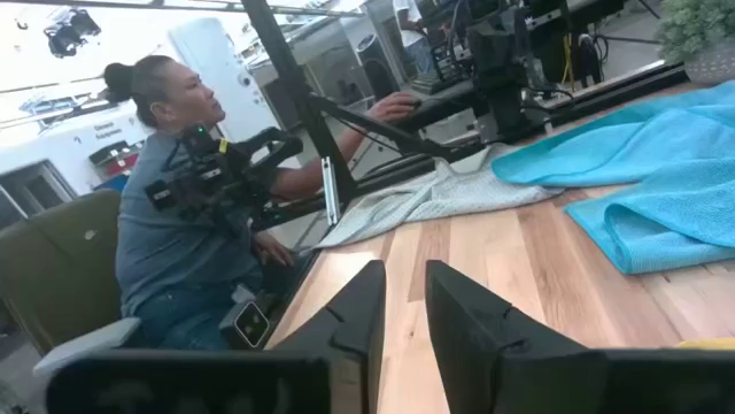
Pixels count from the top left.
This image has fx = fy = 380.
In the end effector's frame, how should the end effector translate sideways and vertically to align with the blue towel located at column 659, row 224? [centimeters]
The sideways and vertical offset from the gripper's axis to the blue towel located at column 659, row 224 is 24.1 centimeters right and 7.0 centimeters down.
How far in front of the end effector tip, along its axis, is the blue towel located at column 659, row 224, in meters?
About 0.201 meters along the axis.
